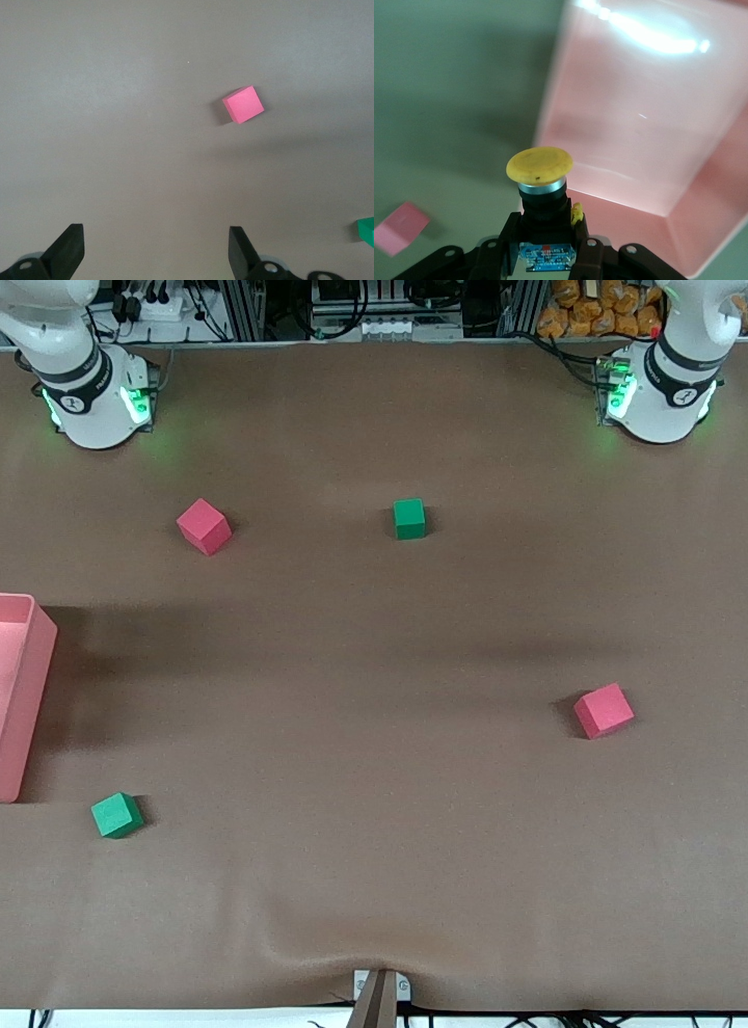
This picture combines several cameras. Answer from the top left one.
(1) Relative to the TCP, is the red cube at (x=243, y=104) off to the right?
Solution: Yes.
(2) how far do I still have to push forward to be even with the red cube at (x=243, y=104)
Solution: Roughly 36.1 cm ahead of the tips.
(3) In the eye-in-hand camera, how far vertically is the red cube at (x=243, y=104) from the gripper's approach line?
Solution: 11.8 cm up in the tool frame.
